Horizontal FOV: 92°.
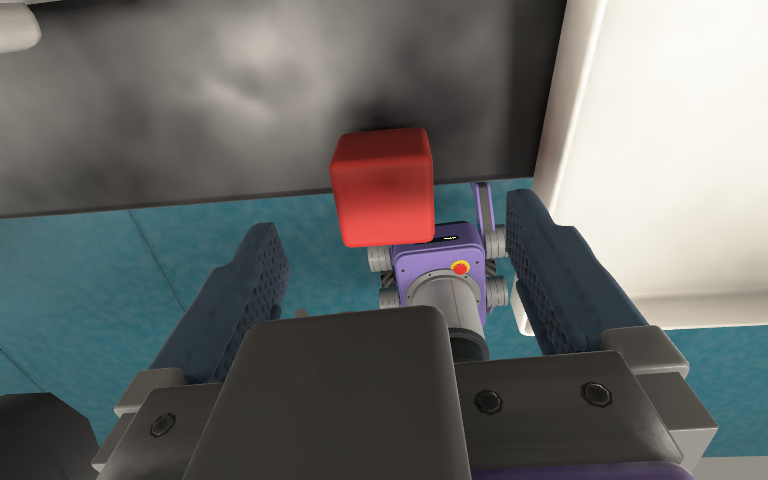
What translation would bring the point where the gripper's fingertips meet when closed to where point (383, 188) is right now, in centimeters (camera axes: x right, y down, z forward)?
(-0.3, -2.3, 2.8)

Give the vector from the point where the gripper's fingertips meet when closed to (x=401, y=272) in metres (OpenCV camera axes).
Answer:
(0.042, 0.085, 0.791)

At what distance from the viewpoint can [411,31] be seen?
7.52 inches

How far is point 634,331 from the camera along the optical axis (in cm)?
8.1

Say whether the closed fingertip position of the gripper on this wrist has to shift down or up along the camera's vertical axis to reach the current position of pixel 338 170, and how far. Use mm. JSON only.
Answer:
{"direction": "up", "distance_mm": 32}

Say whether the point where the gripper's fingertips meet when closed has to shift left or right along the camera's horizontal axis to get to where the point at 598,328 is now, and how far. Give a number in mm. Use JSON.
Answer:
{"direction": "right", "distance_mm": 46}

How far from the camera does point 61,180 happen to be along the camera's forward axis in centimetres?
24.4

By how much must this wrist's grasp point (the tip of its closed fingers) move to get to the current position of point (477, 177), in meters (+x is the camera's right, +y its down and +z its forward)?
(0.056, -0.037, 0.078)

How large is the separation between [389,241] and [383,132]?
0.063 m

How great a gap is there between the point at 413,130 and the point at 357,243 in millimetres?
71

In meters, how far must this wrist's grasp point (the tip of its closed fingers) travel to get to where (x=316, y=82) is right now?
0.106

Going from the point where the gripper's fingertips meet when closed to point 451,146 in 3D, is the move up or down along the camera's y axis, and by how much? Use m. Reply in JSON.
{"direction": "up", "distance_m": 0.054}

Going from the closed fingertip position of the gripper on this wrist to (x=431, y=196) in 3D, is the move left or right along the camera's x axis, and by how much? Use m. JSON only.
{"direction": "right", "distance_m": 0.021}

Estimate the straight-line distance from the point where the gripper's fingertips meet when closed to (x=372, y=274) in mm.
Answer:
1320

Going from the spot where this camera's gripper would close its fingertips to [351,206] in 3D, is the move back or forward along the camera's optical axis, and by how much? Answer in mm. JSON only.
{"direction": "forward", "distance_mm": 34}

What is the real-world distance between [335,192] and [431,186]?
49 millimetres

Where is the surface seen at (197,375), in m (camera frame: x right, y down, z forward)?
(-0.048, 0.035, 0.095)

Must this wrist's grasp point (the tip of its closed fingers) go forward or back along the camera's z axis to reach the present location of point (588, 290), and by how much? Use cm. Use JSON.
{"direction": "back", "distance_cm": 6.4}

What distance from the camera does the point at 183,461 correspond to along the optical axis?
6.4cm

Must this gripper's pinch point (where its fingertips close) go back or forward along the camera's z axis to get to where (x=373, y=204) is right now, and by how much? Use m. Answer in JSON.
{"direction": "forward", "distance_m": 0.033}
